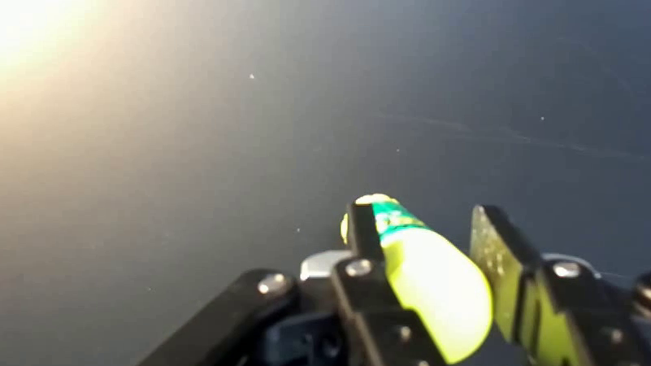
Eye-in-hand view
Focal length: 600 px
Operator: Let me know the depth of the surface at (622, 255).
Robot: 29.0 centimeters
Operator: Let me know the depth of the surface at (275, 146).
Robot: 28.4 centimeters
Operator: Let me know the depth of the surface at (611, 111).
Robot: 28.7 centimeters
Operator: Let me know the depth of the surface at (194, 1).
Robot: 28.0 centimeters
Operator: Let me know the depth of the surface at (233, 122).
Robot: 28.3 centimeters
